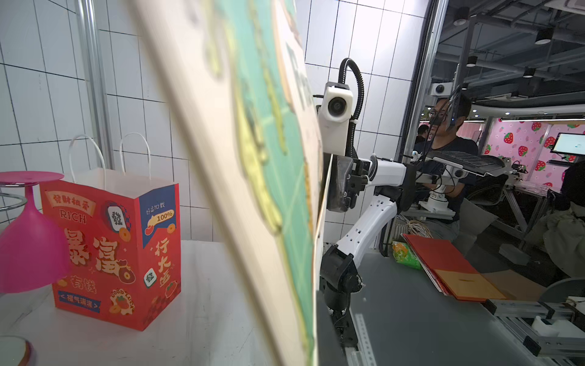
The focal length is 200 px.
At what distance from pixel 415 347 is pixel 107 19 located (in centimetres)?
112.9

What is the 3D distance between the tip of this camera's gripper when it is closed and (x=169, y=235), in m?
0.459

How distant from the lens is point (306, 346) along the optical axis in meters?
0.066

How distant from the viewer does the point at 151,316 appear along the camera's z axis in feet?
1.397

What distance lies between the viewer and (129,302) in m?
0.403

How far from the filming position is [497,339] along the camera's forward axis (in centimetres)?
50.1

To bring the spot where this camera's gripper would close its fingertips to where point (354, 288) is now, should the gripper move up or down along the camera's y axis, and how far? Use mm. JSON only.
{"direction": "down", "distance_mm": 180}

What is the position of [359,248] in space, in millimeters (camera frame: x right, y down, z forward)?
(135, 145, 496)

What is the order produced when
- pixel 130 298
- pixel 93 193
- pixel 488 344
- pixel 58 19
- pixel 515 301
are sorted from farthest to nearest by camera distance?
1. pixel 515 301
2. pixel 58 19
3. pixel 488 344
4. pixel 130 298
5. pixel 93 193

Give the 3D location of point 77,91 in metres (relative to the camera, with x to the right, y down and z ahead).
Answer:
(-0.636, -0.244, 0.578)

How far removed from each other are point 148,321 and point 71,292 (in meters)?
0.161

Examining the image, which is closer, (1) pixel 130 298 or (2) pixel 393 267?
(1) pixel 130 298

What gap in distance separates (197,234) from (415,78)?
2.984 ft

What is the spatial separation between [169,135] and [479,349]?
1.003 metres

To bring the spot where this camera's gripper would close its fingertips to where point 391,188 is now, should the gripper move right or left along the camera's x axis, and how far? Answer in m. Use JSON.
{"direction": "right", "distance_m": 0.236}

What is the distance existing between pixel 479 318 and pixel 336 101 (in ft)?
2.255

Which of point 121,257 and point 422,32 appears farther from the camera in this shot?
point 422,32

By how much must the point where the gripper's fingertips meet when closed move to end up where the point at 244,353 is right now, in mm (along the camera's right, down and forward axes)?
(-114, 257, 303)

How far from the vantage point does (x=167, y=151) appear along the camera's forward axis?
0.690 m

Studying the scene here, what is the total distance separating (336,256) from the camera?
49.5 cm

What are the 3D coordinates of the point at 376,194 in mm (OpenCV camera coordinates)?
(203, 28, 567)

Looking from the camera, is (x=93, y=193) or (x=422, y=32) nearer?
(x=93, y=193)

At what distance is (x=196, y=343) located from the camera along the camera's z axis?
0.404 meters

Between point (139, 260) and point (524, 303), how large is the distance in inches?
38.44

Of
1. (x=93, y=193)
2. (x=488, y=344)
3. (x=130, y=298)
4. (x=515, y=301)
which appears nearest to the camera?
(x=93, y=193)

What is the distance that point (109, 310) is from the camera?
0.413 m

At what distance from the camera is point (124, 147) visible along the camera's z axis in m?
0.678
